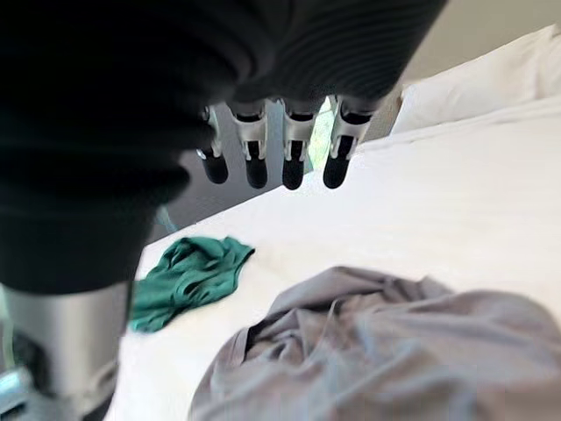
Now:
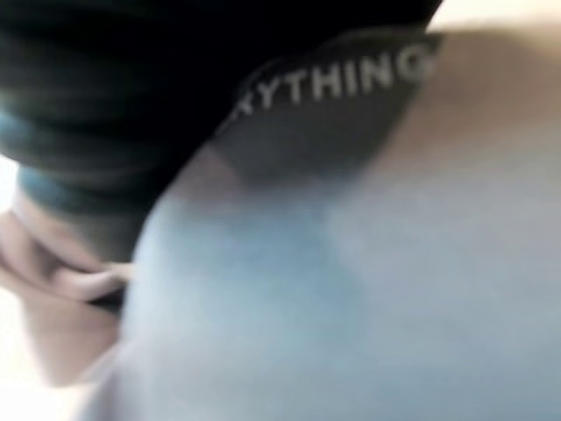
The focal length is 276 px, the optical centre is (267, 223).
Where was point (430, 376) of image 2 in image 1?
out of view
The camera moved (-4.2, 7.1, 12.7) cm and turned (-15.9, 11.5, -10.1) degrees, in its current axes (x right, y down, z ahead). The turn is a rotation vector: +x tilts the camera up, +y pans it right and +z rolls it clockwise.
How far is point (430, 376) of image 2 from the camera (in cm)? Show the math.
In image 1: out of view, so can't triangulate
Depth ≈ 5.1 cm
